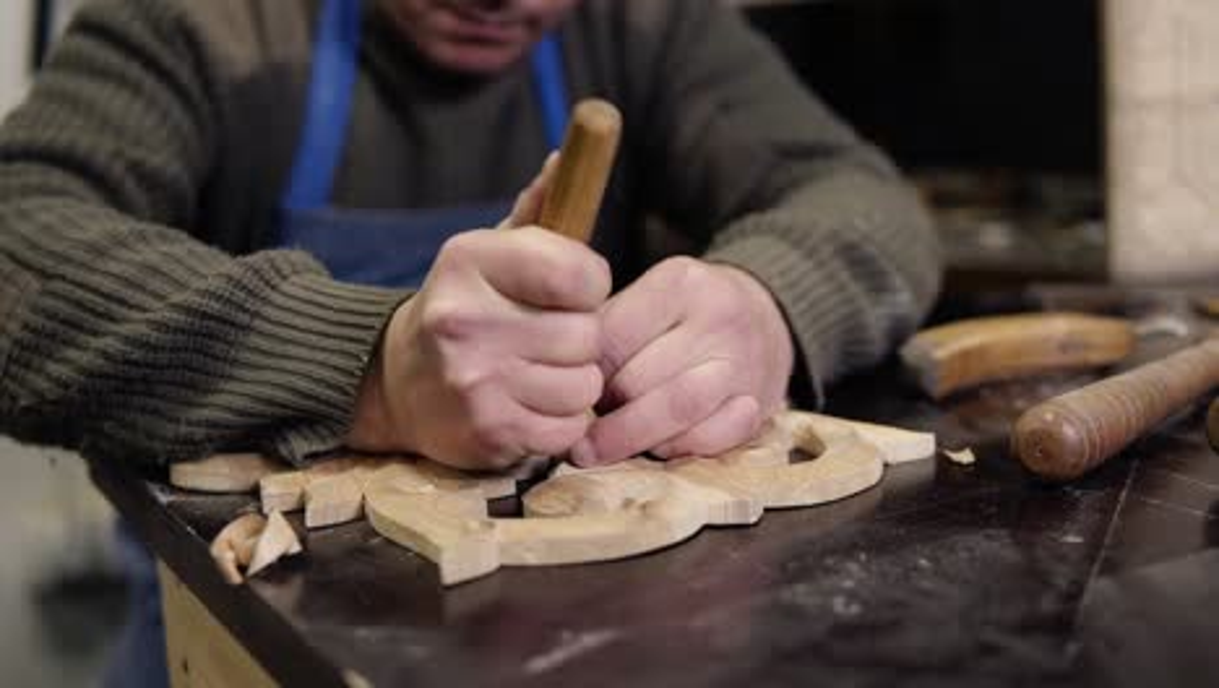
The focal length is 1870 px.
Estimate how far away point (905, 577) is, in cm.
66.8
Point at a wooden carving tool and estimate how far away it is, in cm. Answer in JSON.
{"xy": [1014, 347], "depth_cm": 96.0}
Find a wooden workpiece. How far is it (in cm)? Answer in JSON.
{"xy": [574, 496], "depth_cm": 72.8}
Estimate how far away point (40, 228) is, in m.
0.859
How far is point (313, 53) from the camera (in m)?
1.083
